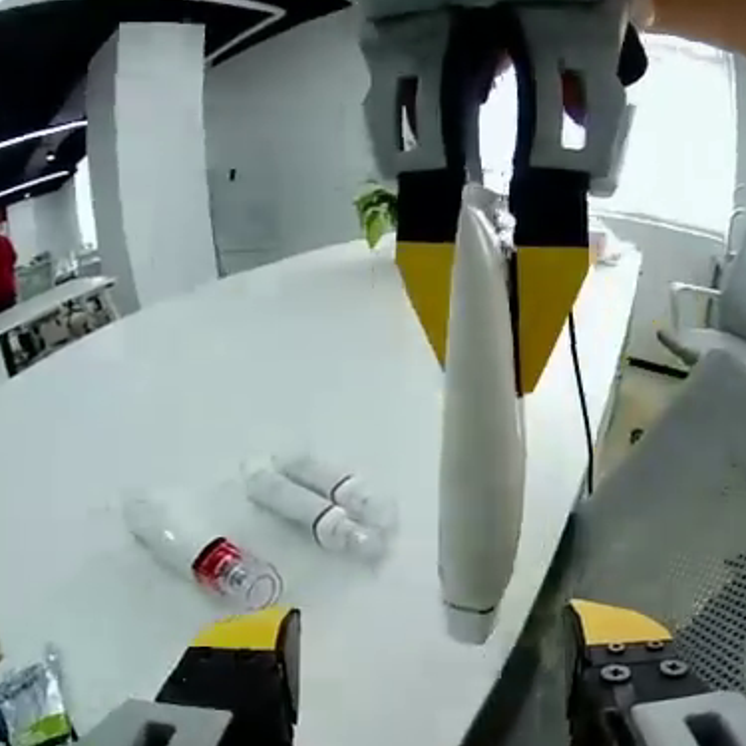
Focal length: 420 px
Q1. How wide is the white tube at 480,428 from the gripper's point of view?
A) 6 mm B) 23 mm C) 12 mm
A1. B) 23 mm

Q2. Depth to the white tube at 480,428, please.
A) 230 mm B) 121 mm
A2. B) 121 mm

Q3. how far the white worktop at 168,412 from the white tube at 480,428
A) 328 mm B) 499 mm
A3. B) 499 mm

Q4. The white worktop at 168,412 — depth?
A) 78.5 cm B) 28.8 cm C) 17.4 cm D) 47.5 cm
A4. D) 47.5 cm

